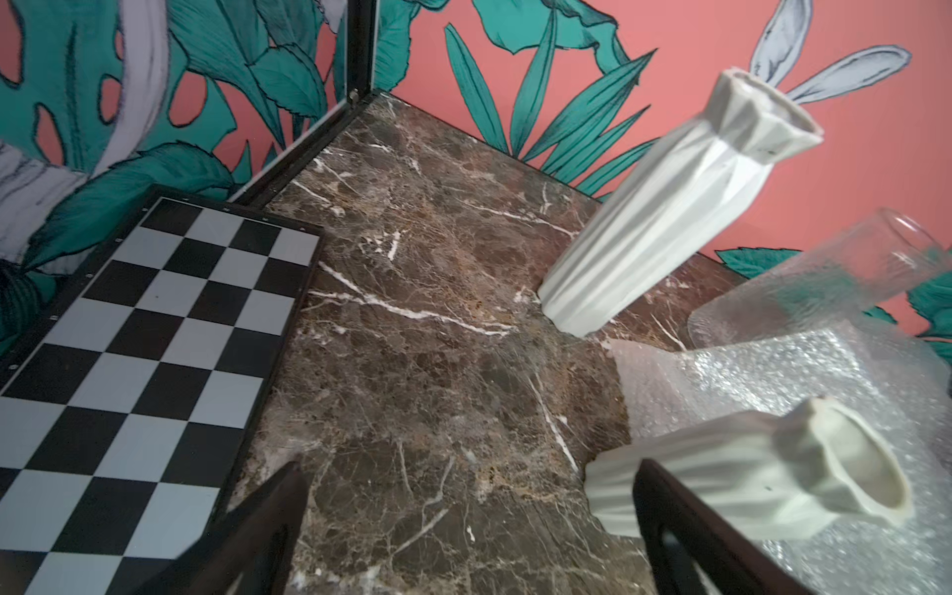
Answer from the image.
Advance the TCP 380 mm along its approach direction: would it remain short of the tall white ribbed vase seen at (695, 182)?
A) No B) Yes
A)
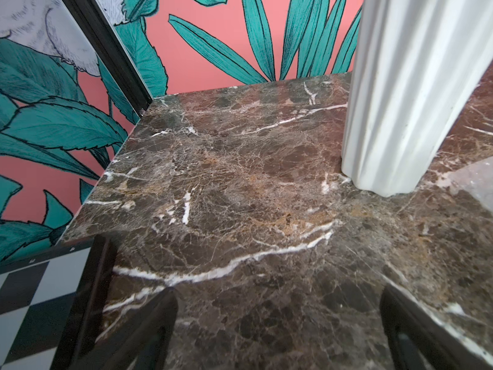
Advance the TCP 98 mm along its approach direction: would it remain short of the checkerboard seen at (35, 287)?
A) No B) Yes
A)
